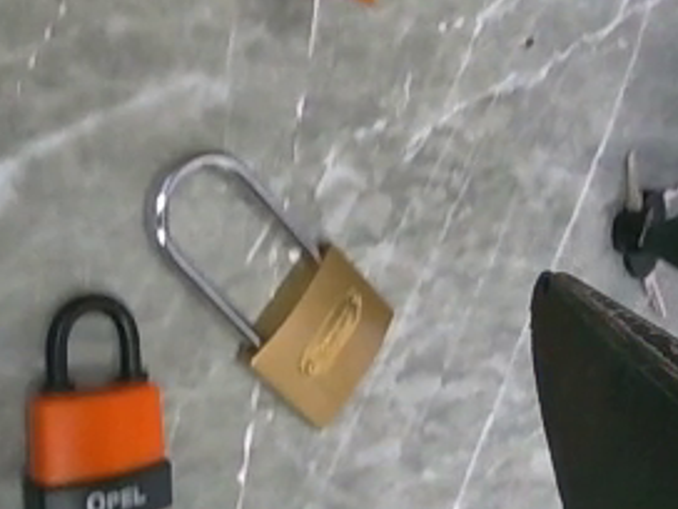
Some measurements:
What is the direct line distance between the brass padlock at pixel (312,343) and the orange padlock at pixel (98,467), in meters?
About 0.094 m, straight-line.
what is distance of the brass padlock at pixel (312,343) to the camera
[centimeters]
36.1 cm.
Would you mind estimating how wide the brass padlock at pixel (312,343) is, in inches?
Best guess: 1.7 in.
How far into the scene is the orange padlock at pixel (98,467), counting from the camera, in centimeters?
Estimated at 30.3 cm.
